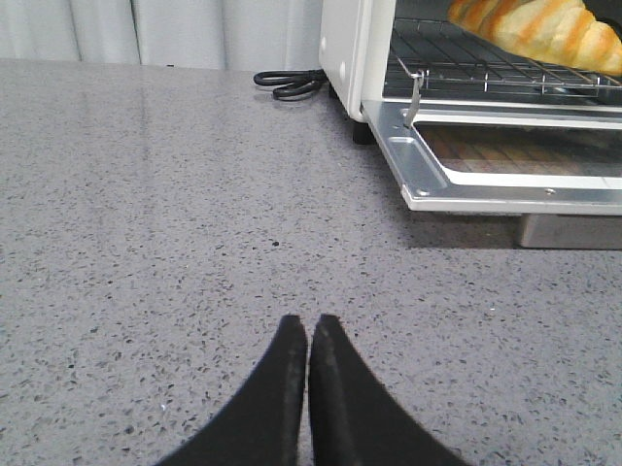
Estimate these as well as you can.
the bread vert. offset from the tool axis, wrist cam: up 73 mm
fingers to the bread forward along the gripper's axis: 296 mm
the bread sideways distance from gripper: right 190 mm
